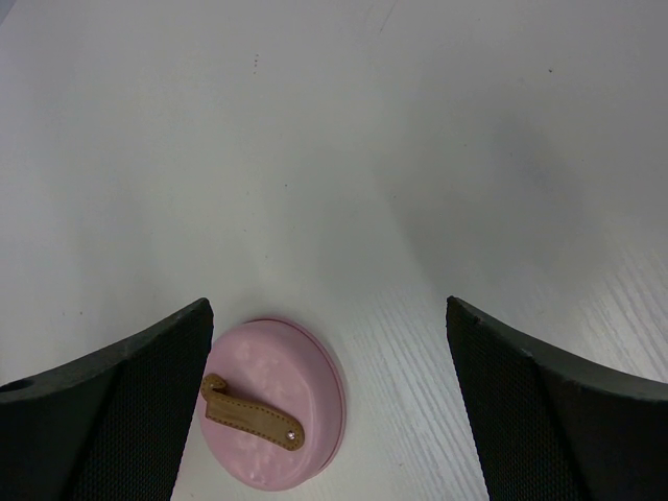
| which farther pixel (335, 387) or pixel (138, 95) | pixel (138, 95) |
| direct distance pixel (231, 16)–pixel (309, 420) | 0.28 m |
| pixel (231, 16) vs pixel (586, 223) nearer camera | pixel (586, 223) |
| pixel (392, 115) distance from lens | 0.24 m |
| distance between pixel (335, 387) and pixel (392, 115) | 0.16 m |
| depth reading for pixel (367, 272) | 0.24 m |
| pixel (309, 420) depth (from camera) | 0.23 m |
